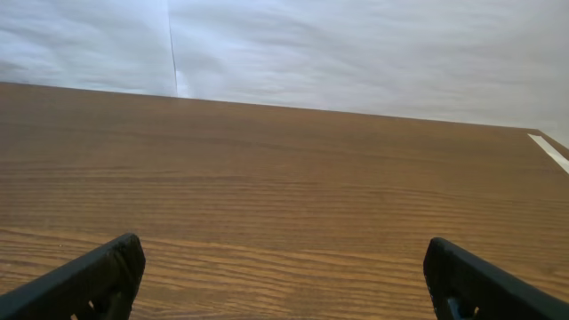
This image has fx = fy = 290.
Is it the surface at (55, 39) or the surface at (14, 241) that's closer to the camera?
Closer: the surface at (14, 241)
Is it the surface at (383, 173) or the surface at (378, 48) that's closer to the camera?
Closer: the surface at (383, 173)
Is it the surface at (385, 82) or the surface at (102, 196) that's closer to the camera?
Closer: the surface at (102, 196)
What's the distance to the surface at (537, 294) from the camera position? Round it.
Roughly 6 centimetres from the viewpoint.
